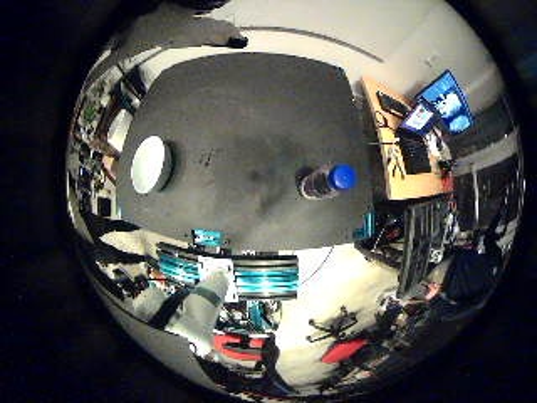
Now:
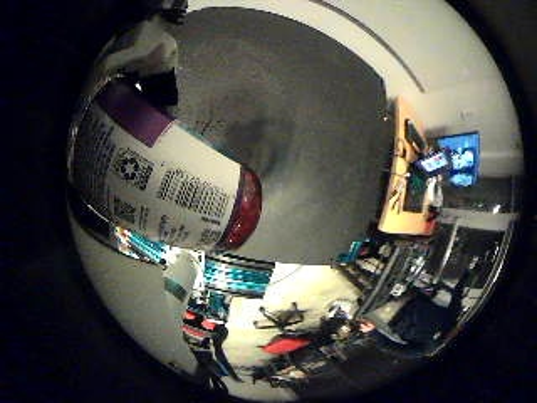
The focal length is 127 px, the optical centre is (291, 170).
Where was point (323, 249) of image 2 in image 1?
[336, 229]
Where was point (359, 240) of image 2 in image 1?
[369, 212]
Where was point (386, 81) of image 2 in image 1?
[344, 68]
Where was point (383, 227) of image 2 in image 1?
[392, 196]
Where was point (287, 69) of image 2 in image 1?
[258, 96]
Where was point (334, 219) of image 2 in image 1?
[336, 198]
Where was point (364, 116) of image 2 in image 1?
[334, 107]
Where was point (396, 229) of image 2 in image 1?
[409, 194]
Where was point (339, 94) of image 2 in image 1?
[305, 99]
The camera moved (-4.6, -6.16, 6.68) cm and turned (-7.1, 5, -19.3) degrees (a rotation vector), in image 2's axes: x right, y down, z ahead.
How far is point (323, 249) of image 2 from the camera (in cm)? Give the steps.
Same point in image 1: (336, 229)
Lens distortion: too large to triangulate
Depth by eye: about 32.4 cm
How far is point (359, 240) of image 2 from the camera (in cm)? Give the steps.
Same point in image 1: (369, 212)
Lens distortion: too large to triangulate
Depth by eye: about 36.8 cm
